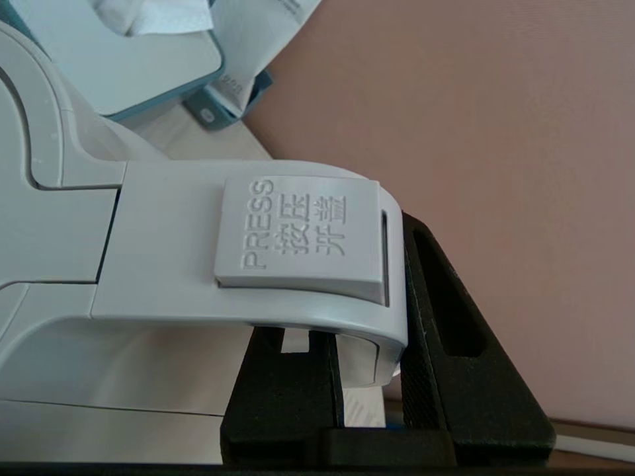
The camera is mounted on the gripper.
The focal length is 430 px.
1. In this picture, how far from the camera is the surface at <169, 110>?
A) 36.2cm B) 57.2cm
A
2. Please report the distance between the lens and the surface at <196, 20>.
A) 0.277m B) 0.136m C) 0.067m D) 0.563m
A
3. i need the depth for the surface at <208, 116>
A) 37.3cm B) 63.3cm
A
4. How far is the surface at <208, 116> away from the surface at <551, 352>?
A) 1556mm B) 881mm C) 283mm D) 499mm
D
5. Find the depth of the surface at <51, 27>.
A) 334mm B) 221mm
B
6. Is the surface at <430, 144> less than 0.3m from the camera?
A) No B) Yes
A
